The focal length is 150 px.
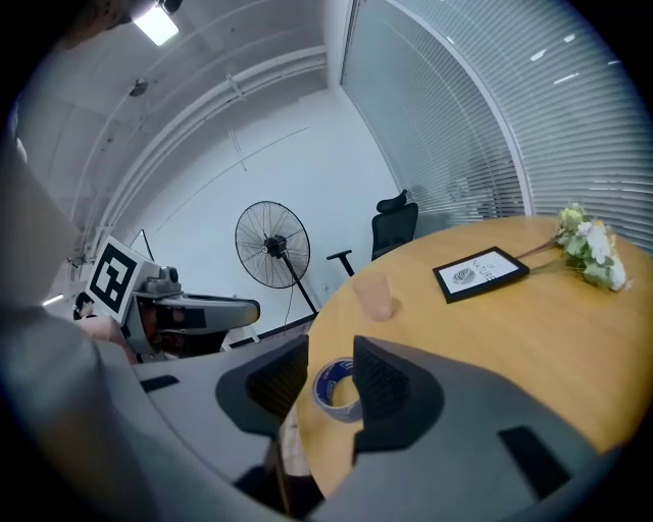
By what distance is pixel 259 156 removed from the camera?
1.437 m

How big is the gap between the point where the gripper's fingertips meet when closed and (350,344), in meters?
0.241

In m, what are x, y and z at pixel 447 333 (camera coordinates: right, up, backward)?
(0.204, -0.125, -0.214)

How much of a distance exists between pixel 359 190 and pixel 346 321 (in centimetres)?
143.8

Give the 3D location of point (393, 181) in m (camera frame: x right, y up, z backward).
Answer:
(0.649, 0.810, -1.394)

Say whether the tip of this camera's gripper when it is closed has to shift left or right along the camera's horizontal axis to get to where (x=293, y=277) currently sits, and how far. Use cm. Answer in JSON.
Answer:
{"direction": "left", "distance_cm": 31.3}

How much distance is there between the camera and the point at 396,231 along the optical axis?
1.195 m

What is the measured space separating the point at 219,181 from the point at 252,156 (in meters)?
0.493

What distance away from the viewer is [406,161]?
1.012 m

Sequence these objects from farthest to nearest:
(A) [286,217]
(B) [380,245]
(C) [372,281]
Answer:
(B) [380,245] → (A) [286,217] → (C) [372,281]

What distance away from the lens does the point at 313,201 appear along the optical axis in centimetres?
154.2

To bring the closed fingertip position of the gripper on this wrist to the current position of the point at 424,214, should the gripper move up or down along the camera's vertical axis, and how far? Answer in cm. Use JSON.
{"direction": "up", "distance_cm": 44.6}

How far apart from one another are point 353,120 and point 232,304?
1994mm

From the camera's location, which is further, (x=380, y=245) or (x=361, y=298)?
(x=380, y=245)

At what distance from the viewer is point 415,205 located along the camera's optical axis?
3.373ft

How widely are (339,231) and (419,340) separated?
1446 millimetres

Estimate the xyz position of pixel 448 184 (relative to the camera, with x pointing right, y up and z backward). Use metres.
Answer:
(0.735, 0.481, -0.752)

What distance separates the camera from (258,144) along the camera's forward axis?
4.610 ft

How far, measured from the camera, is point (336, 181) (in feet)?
4.878

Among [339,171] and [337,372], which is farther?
[339,171]

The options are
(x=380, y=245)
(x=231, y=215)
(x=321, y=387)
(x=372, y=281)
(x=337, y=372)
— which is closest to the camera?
(x=321, y=387)

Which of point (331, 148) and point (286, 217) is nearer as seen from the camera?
point (286, 217)

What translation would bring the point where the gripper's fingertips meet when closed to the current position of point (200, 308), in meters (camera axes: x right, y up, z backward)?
(-0.112, 0.010, -0.009)

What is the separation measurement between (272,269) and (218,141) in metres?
1.768

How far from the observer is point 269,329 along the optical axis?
6.167ft

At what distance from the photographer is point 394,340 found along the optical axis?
0.264 meters

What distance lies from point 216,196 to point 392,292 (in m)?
2.055
